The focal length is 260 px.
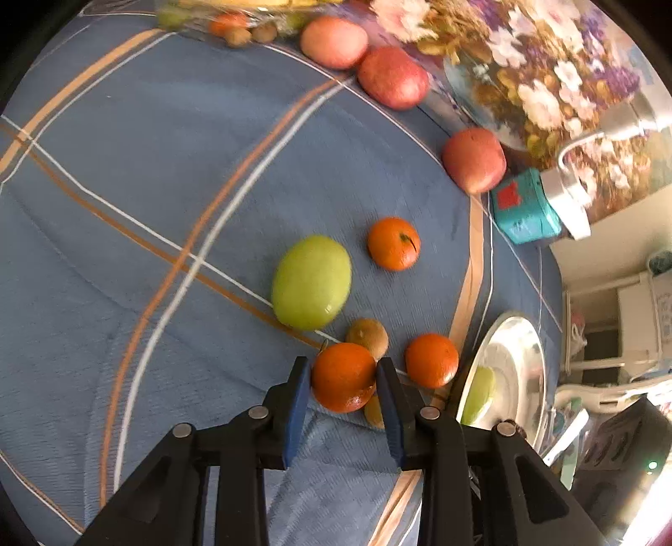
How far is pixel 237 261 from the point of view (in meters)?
0.135

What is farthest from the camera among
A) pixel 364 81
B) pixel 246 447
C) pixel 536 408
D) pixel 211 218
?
pixel 536 408

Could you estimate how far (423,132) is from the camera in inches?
9.76

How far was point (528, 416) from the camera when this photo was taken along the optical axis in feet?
0.844

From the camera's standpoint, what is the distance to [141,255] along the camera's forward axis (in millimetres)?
108

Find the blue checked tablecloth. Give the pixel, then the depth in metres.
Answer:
(126, 210), 0.104 metres

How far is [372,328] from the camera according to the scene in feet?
0.495

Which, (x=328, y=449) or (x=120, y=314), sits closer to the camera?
(x=120, y=314)

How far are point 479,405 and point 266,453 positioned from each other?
0.602 ft

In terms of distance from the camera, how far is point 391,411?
0.085 meters

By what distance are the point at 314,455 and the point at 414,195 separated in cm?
21.8

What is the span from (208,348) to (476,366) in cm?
18.7

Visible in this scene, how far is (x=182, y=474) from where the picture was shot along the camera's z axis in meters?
0.046

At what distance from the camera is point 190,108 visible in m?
0.126

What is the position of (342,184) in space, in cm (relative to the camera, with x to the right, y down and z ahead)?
(0.2, -8.1, 17.6)

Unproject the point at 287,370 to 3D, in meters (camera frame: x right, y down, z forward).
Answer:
(-0.030, 0.043, 0.140)

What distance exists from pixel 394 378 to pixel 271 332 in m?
0.074

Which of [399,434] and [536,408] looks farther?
[536,408]

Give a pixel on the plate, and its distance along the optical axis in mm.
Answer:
[516, 374], 269 mm
